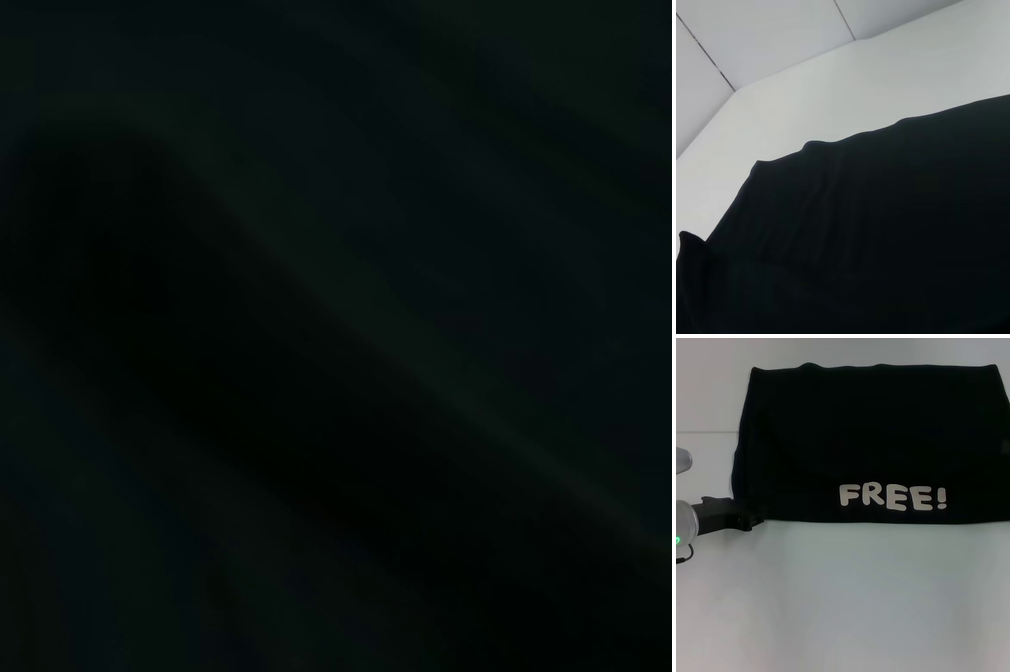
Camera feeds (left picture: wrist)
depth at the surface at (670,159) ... 42.4 centimetres.
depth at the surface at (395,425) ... 31.4 centimetres.
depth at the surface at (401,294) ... 36.5 centimetres.
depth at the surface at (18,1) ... 44.7 centimetres.
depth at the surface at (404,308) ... 35.5 centimetres.
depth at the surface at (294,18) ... 45.8 centimetres.
